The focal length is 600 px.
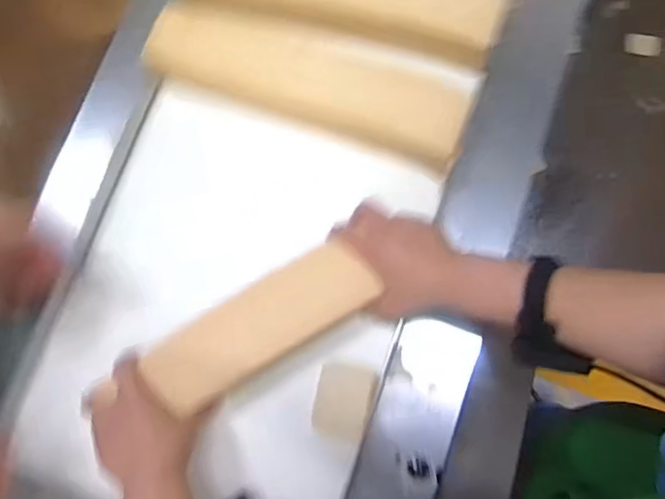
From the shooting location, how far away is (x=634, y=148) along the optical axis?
1.925 meters

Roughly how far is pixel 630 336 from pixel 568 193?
114.3cm

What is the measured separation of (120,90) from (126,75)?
2.1 centimetres

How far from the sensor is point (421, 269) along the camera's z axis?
56.8 cm

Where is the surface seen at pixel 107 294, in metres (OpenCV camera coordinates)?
(-0.263, 0.053, 0.713)

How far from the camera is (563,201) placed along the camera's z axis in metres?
1.505

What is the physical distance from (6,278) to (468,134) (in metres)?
0.484

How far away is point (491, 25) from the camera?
655mm

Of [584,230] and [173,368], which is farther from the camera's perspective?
[584,230]

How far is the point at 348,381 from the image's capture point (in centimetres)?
61.9

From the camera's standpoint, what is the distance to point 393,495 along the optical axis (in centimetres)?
59.0

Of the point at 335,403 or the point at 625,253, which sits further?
the point at 625,253

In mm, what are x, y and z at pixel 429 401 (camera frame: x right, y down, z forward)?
(100, 157, 611)

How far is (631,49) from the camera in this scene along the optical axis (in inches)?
61.41

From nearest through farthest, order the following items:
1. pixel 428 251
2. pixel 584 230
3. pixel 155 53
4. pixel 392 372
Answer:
pixel 428 251 < pixel 392 372 < pixel 155 53 < pixel 584 230

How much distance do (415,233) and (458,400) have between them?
17.8 cm

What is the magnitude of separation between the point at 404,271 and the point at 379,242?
1.63 inches

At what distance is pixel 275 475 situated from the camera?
2.028ft

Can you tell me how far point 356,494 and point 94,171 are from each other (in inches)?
19.14

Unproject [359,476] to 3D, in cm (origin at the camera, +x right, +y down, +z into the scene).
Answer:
(2.7, 22.9, 60.1)

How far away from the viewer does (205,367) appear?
615 mm

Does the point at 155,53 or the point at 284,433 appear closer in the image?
the point at 284,433

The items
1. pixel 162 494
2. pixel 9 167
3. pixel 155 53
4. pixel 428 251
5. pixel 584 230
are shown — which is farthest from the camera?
pixel 9 167
